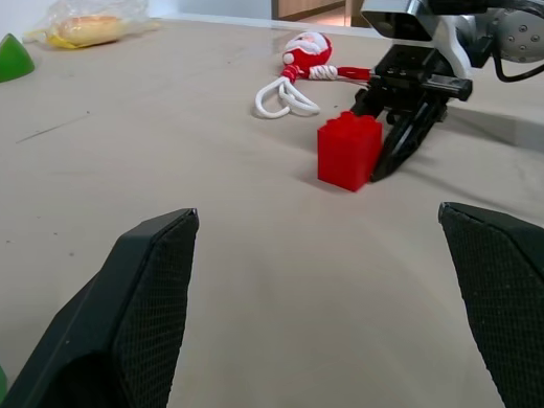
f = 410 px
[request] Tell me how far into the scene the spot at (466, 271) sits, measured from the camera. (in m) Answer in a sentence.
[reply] In this image, the depth of the spot at (466, 271) is roughly 0.089 m.
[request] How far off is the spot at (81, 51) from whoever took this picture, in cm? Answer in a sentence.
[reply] Along the camera's viewing axis, the spot at (81, 51) is 67.6 cm out.
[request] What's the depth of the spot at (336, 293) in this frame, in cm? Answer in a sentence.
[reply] Relative to the camera, the spot at (336, 293) sits at a depth of 19.6 cm.
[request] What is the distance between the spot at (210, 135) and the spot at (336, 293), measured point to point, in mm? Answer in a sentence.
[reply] The vector from the spot at (210, 135) to the spot at (336, 293) has a length of 213 mm.
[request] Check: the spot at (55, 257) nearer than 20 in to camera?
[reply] yes
